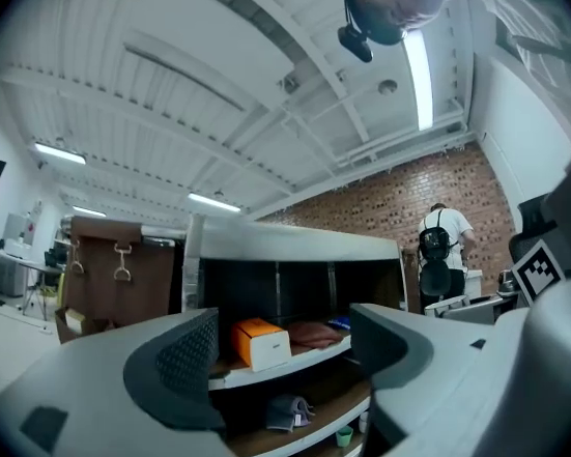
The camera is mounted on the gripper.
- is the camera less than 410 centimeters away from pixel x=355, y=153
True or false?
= True
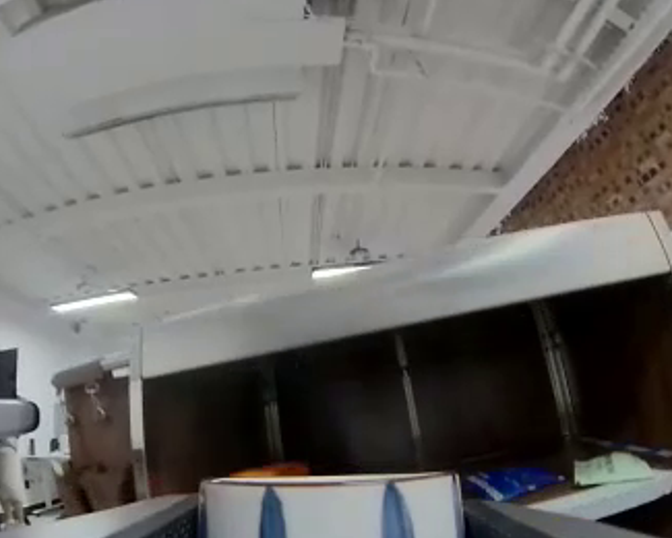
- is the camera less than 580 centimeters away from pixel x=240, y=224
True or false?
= True
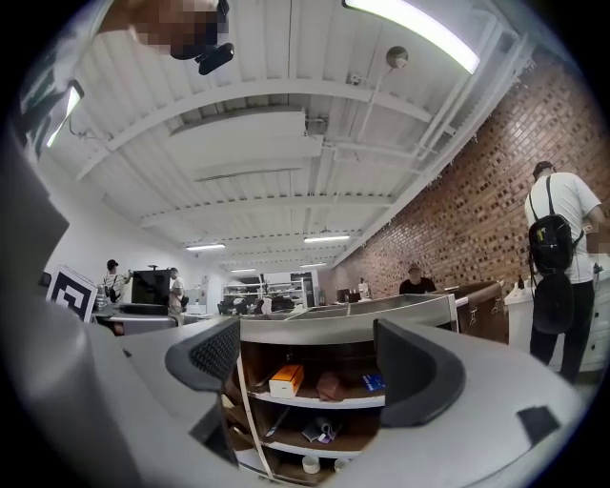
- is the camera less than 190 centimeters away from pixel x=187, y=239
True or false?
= False
